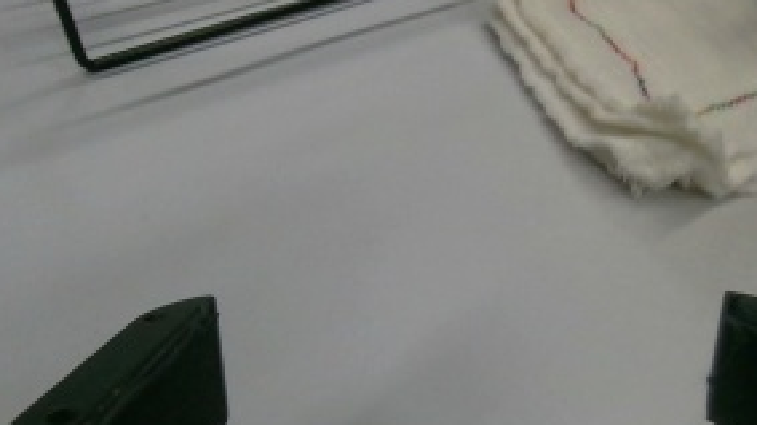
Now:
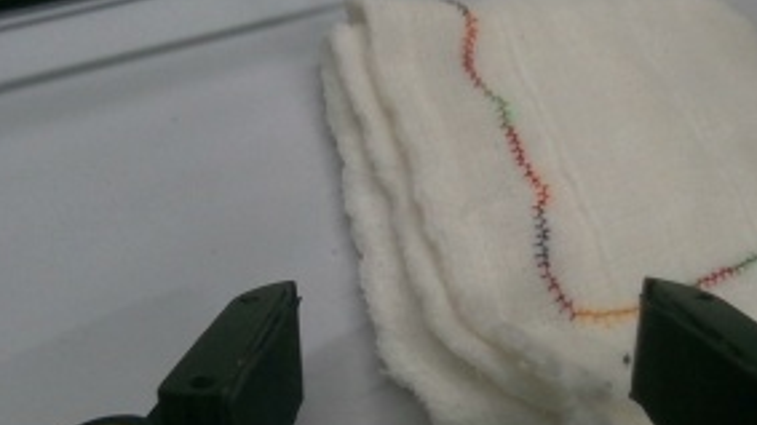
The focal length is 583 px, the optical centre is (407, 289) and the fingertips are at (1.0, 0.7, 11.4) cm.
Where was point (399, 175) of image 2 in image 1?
[554, 62]
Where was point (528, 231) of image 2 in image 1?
[633, 80]
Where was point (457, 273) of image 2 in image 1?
[603, 96]
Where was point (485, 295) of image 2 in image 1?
[621, 102]
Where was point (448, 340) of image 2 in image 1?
[608, 121]
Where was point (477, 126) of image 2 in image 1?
[589, 37]
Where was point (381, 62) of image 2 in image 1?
[528, 12]
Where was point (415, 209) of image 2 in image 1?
[569, 74]
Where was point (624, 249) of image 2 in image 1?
[687, 87]
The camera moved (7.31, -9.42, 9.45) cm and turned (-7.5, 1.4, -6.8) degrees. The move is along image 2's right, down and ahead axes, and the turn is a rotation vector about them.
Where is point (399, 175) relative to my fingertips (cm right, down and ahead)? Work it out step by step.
Same point in image 1: (554, 62)
Lens distortion: small
Corrected for the turn = (554, 62) rotated by (7.5, -1.4, 6.8) degrees = (579, -9)
Shift in y = -9 - 175 = -184 px
Pixels from centre = -9 - 289 = -298 px
Depth = (focal length × move down - pixels from centre × move ahead) / shift = (583 × (-9.42) - (-298) × 9.45) / (-184) = (-5491.86 - (-2816.1)) / (-184) = -2675.76 / (-184) = 14.5 cm
Right of the camera = (x - centre x) × depth / focal length = (399 - 407) × 14.5 / 583 = -0.2 cm
Down from the camera = (y - centre y) × depth / focal length = (175 - 289) × 14.5 / 583 = -2.8 cm
From the fingertips = (right, down, depth) - fingertips = (-0.2, -2.8, 14.5) - (1.0, 0.7, 11.4) = (-1.2, -3.5, 3.1) cm
Between the fingers? no
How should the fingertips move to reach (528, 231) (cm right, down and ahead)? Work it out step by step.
Same point in image 1: (633, 80)
Lens distortion: small
Corrected for the turn = (633, 80) rotated by (7.5, -1.4, 6.8) degrees = (657, 21)
Shift in y = 21 - 231 = -210 px
Pixels from centre = 21 - 289 = -268 px
Depth = (focal length × move down - pixels from centre × move ahead) / shift = (583 × (-9.42) - (-268) × 9.45) / (-210) = (-5491.86 - (-2532.6)) / (-210) = -2959.26 / (-210) = 14.1 cm
Right of the camera = (x - centre x) × depth / focal length = (528 - 407) × 14.1 / 583 = 2.9 cm
Down from the camera = (y - centre y) × depth / focal length = (231 - 289) × 14.1 / 583 = -1.4 cm
From the fingertips = (right, down, depth) - fingertips = (2.9, -1.4, 14.1) - (1.0, 0.7, 11.4) = (1.9, -2.1, 2.7) cm
Between the fingers? no
